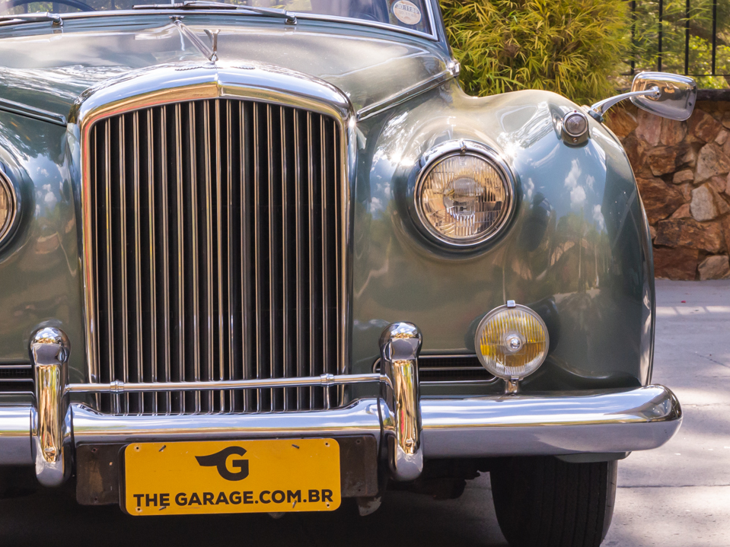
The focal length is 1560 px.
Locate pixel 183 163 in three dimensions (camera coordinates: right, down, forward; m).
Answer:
(-0.38, -0.23, 3.27)

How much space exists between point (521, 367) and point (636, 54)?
24.8 feet

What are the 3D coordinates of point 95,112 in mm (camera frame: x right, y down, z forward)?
(-572, -342, 3274)

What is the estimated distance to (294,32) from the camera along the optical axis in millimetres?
4189

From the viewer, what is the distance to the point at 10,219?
3228 millimetres

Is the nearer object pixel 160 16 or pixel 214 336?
pixel 214 336

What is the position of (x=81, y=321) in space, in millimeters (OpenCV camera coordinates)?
(-600, 102, 3264)

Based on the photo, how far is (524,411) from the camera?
328cm

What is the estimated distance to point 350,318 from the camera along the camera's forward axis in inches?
132

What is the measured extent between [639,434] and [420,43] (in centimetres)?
153

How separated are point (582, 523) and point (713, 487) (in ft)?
3.70

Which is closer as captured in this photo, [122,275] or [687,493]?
[122,275]

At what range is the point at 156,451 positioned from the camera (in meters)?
3.14

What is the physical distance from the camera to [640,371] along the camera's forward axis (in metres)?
3.51

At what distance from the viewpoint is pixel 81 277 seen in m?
3.25

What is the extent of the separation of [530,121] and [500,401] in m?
0.74

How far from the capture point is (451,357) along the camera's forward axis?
3.41 metres

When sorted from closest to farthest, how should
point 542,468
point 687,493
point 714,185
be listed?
point 542,468
point 687,493
point 714,185

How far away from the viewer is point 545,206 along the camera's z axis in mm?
3457

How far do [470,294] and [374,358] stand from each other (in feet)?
0.82

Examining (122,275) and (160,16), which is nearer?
(122,275)

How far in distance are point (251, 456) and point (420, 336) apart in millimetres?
449

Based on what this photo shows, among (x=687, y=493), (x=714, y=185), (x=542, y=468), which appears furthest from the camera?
(x=714, y=185)
